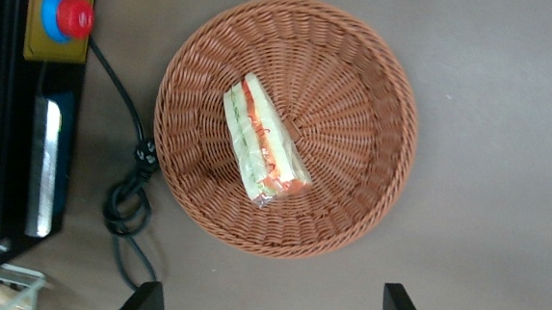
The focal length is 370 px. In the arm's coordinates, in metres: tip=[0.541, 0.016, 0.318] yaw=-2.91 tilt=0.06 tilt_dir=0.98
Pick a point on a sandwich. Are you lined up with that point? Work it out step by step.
Sandwich: pixel (261, 149)
Going straight down, the gripper lands at: (300, 175)
Offset right in the image ~ -0.039 m
Offset up in the image ~ 0.027 m
Image right, in the arm's axes = (cos(yaw), sin(yaw)) = (cos(-2.91), sin(-2.91)) = (-0.973, -0.230)
Image up, in the arm's axes = (-sin(yaw), cos(yaw)) = (0.230, -0.973)
Move = offset right * image right + offset up * image up = -0.039 * (-0.973, -0.230) + 0.027 * (0.230, -0.973) = (0.044, -0.017) m
Target = tip + move = (0.541, 0.016) + (0.044, -0.017) = (0.585, -0.001) m
Distance to move = sqrt(0.044**2 + (-0.017)**2) = 0.047 m
Lined up (within 0.02 m)? 0.047 >= 0.02, so no
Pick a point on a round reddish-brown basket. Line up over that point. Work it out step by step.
Round reddish-brown basket: pixel (369, 77)
Going straight down, the gripper lands at: (300, 175)
Offset right in the image ~ 0.077 m
Offset up in the image ~ 0.098 m
Image right, in the arm's axes = (cos(yaw), sin(yaw)) = (cos(-2.91), sin(-2.91)) = (-0.973, -0.230)
Image up, in the arm's axes = (-sin(yaw), cos(yaw)) = (0.230, -0.973)
Move = offset right * image right + offset up * image up = 0.077 * (-0.973, -0.230) + 0.098 * (0.230, -0.973) = (-0.052, -0.113) m
Target = tip + move = (0.541, 0.016) + (-0.052, -0.113) = (0.489, -0.097) m
Distance to move = sqrt((-0.052)**2 + (-0.113)**2) = 0.124 m
Lined up already (within 0.02 m)? 0.124 >= 0.02, so no
